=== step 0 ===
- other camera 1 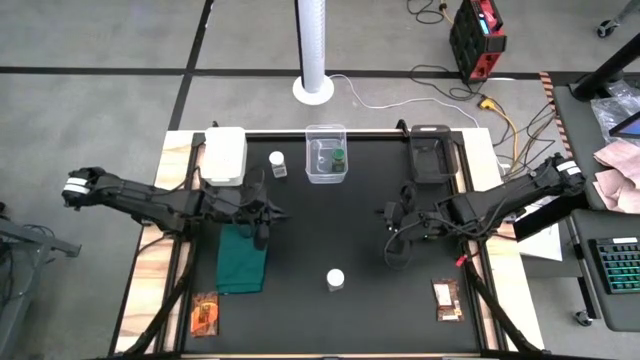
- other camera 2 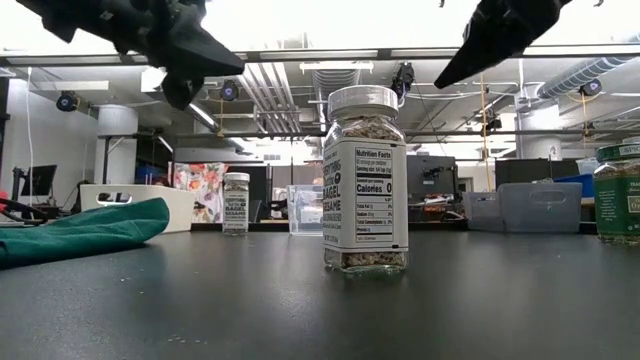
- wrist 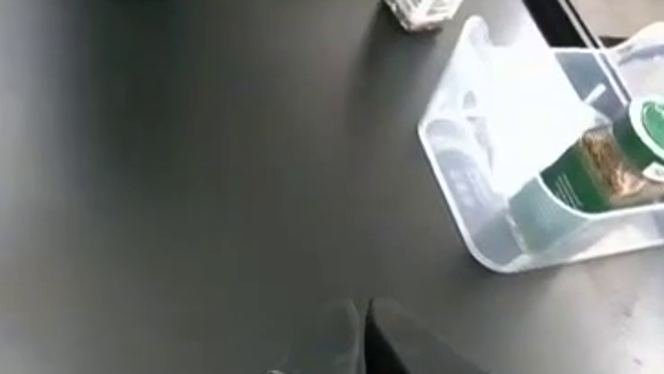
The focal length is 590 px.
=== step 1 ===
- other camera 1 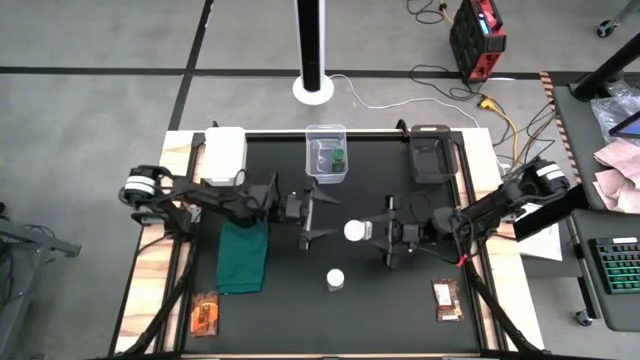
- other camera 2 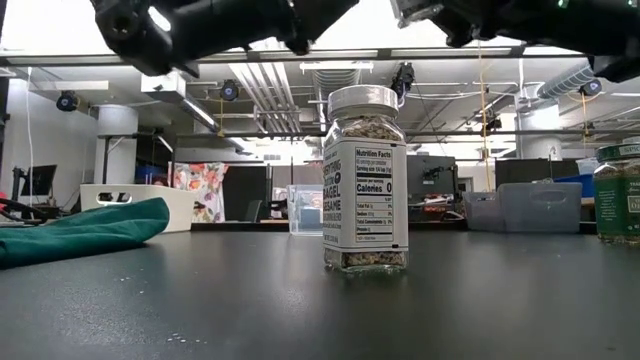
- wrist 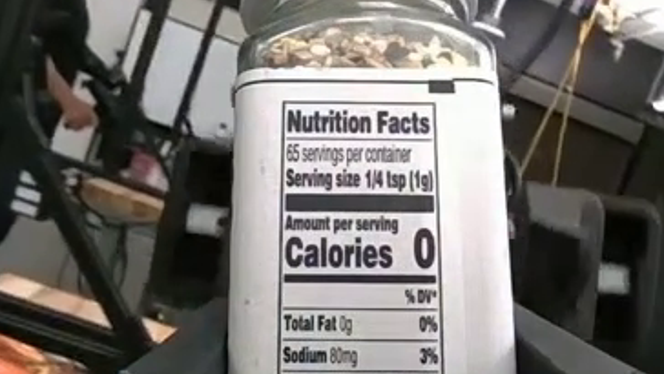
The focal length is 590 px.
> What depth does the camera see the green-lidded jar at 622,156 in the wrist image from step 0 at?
Its depth is about 307 millimeters.
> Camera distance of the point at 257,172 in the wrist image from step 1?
About 88 millimeters from the camera.
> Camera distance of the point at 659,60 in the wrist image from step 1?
It's 3590 millimeters away.
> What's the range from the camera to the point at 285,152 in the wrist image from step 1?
It's roughly 88 millimeters from the lens.
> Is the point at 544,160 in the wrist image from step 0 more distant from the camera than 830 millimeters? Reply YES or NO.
NO
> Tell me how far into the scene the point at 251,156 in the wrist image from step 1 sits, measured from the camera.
It's 89 millimeters away.
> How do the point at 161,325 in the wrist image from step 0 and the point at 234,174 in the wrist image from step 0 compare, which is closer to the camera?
The point at 161,325 in the wrist image from step 0 is closer to the camera.
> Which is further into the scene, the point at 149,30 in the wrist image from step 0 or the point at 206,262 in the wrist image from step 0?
The farther one is the point at 149,30 in the wrist image from step 0.
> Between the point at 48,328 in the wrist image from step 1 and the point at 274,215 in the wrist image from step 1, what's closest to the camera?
It's the point at 274,215 in the wrist image from step 1.
